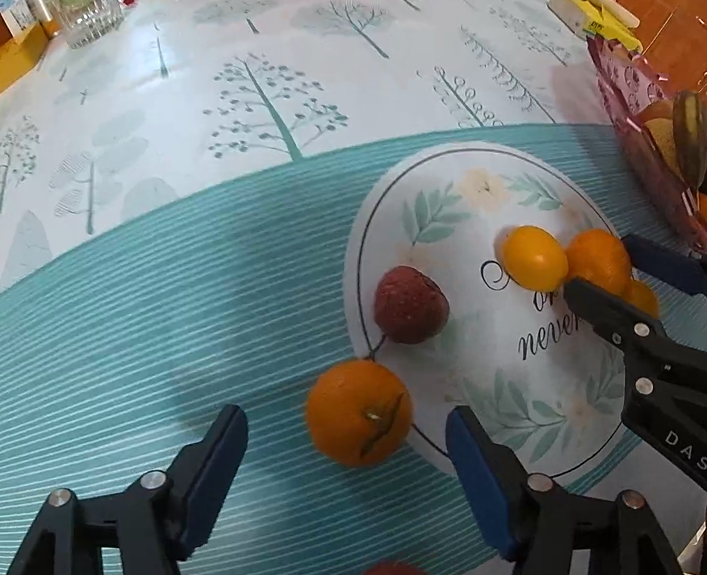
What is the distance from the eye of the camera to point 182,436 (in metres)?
0.130

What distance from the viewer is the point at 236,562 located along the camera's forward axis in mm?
112

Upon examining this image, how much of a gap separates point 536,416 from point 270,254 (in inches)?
6.03

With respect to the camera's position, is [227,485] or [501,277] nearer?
[227,485]

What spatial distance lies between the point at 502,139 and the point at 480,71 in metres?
0.085

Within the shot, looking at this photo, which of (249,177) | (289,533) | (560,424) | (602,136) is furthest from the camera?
(602,136)

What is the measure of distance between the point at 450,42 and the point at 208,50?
0.207 meters

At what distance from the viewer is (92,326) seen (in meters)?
0.141

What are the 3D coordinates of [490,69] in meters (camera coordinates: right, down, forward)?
(0.118, -0.191, 0.243)

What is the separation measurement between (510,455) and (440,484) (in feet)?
0.225

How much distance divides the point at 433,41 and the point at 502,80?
0.226ft

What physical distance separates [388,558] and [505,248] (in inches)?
6.10

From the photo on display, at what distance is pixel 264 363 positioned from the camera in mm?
145

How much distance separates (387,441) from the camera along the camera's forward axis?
0.108m

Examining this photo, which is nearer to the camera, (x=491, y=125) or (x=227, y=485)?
(x=227, y=485)

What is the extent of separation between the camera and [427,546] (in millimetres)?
122

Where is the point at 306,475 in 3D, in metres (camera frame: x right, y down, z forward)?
(-0.019, 0.078, 0.130)

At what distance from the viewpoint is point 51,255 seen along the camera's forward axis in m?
0.151

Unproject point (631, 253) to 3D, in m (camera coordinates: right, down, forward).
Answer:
(0.154, -0.024, 0.148)

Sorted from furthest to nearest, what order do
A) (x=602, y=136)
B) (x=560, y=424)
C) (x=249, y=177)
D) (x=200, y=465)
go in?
(x=602, y=136) → (x=249, y=177) → (x=560, y=424) → (x=200, y=465)

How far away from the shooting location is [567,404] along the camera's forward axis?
151mm

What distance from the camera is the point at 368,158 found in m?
0.188
